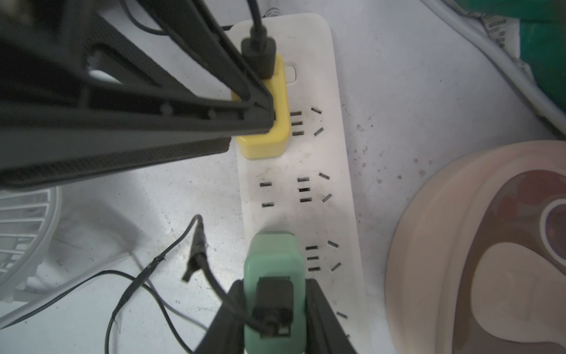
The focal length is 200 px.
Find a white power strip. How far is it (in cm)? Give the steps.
Location: (295, 188)
Endpoints: (241, 195), (350, 181)
Apparent size = sqrt((350 - 241)^2 + (195 - 181)^2) = 110 px
True size: about 8.0 cm
Distance = focal length * true size / apparent size = 200 * 8.0 / 110 = 14.5 cm
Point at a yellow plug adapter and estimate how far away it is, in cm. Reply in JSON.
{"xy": [260, 145], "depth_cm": 10.8}
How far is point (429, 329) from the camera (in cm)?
13.2
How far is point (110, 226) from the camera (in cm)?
15.7
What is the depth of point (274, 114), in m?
0.101
